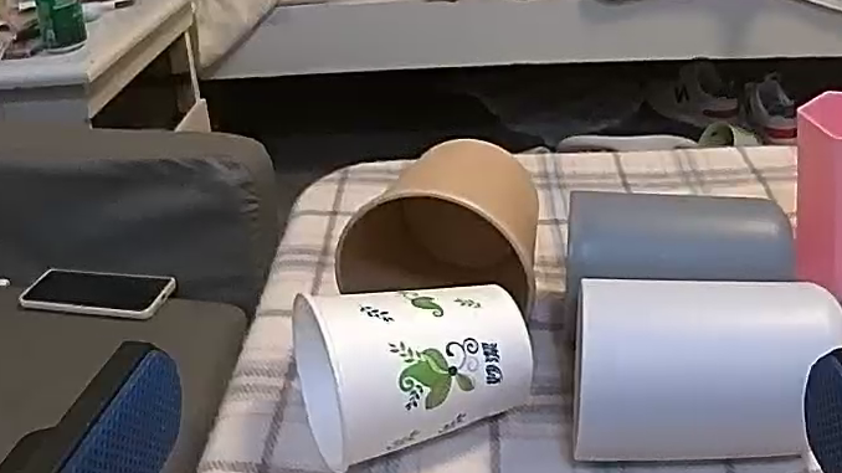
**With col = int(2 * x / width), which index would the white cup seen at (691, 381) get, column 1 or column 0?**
Column 1.

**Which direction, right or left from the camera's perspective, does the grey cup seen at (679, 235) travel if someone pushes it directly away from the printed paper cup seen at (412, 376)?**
Right.

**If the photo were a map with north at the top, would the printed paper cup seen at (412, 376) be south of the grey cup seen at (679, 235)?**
Yes.

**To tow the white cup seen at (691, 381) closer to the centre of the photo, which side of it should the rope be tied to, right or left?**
Left.

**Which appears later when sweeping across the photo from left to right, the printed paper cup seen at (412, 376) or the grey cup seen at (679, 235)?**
The grey cup.

